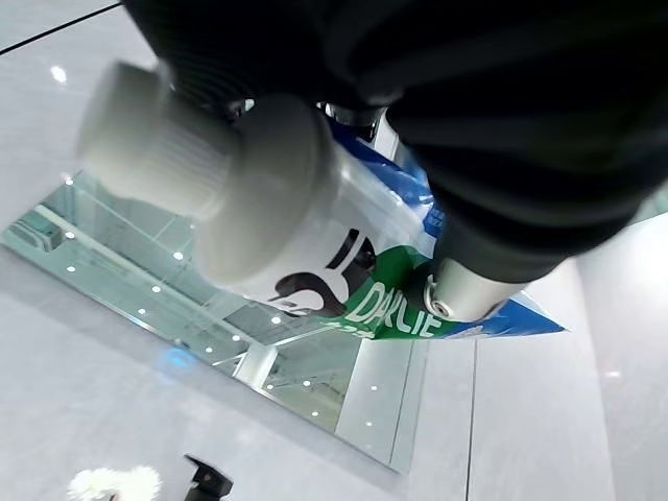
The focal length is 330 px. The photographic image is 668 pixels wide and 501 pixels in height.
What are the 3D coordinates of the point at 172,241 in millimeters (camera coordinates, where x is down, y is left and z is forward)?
(-43, 270, 526)

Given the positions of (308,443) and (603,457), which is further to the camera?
(603,457)

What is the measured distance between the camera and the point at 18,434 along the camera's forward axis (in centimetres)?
35.3

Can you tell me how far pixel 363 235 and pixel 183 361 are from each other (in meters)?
0.467

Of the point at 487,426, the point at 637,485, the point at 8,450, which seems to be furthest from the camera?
the point at 637,485

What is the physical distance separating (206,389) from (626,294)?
1834mm

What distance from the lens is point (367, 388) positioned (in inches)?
25.96

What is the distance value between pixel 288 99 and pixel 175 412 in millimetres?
499

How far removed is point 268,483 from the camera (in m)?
0.489

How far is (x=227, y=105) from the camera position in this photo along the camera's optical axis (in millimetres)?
63

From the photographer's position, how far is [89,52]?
19.81 inches

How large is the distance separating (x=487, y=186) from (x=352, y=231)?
0.134 ft

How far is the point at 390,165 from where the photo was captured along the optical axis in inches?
5.48

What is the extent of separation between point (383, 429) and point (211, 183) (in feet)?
2.206

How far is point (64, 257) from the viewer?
1.424 ft

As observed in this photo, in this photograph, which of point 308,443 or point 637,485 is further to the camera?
point 637,485

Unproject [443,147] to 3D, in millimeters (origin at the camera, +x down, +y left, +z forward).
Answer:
(-24, -20, 66)

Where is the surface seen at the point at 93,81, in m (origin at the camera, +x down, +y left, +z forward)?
(-0.283, 0.376, 0.498)

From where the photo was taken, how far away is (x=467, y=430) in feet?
2.603

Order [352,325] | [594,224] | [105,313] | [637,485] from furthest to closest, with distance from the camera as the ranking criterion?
[637,485] > [105,313] > [352,325] > [594,224]

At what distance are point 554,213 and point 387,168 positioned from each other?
0.080 meters

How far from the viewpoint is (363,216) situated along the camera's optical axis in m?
0.100

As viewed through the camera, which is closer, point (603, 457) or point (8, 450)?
point (8, 450)
